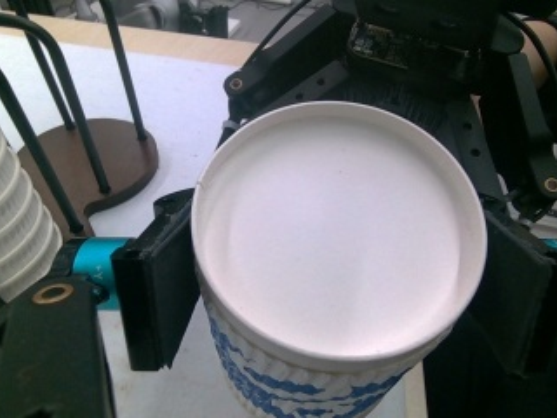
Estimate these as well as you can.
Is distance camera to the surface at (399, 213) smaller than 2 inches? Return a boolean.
False
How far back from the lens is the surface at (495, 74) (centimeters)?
Looks like 12.9 centimeters.
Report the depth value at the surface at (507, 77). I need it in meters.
Roughly 0.125 meters from the viewpoint.
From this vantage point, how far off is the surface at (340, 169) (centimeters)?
8.7 centimeters, roughly.
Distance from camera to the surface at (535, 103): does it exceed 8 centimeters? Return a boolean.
True
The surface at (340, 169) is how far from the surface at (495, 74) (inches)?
Estimated: 3.3 inches.
